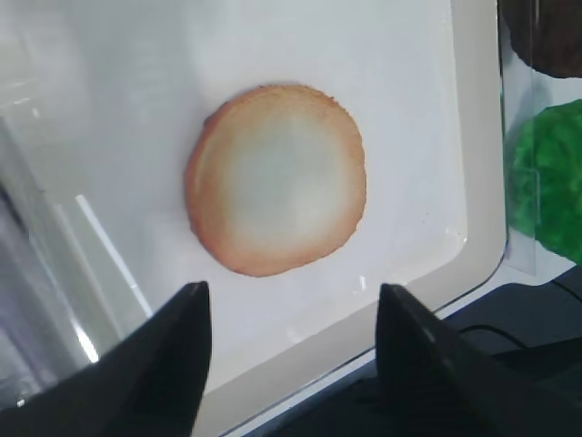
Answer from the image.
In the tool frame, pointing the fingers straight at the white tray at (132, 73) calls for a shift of 2.7 in left and 2.0 in up.
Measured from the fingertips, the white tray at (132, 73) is 5.0 in away.
